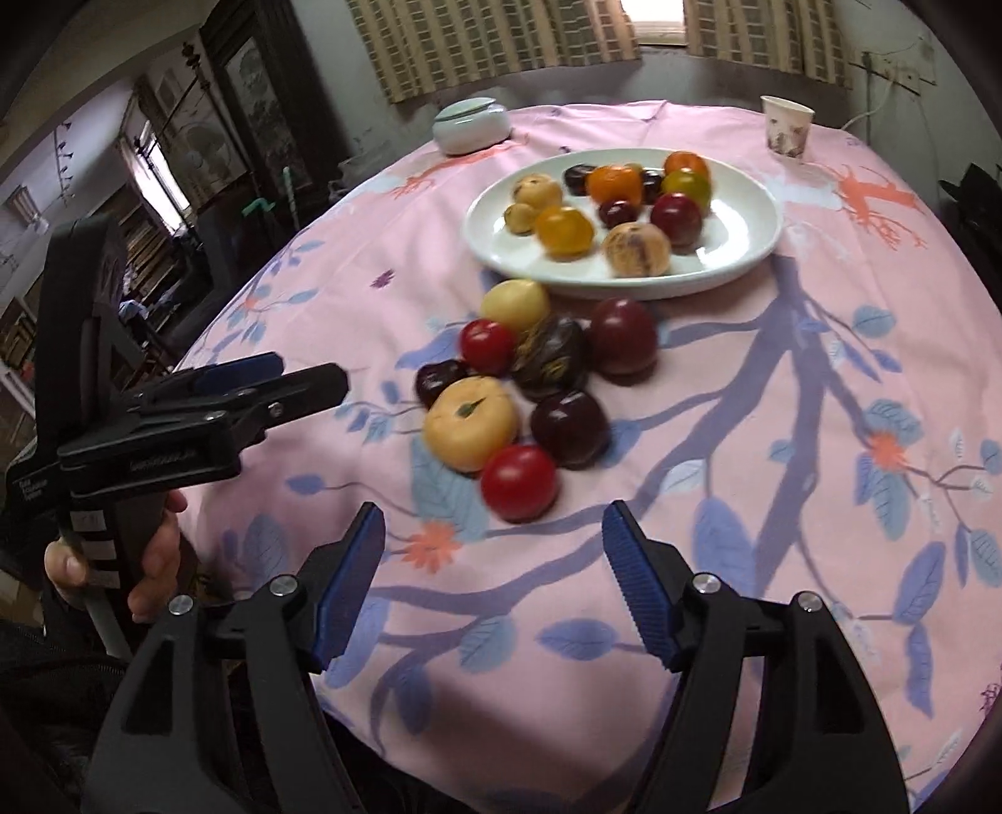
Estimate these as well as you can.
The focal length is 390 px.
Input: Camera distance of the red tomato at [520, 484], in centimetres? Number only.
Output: 14.8
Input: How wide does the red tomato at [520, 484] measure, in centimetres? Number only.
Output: 3.2
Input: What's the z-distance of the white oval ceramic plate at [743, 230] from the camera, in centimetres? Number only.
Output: 22.9
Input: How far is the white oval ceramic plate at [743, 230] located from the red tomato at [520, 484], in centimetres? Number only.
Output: 25.9
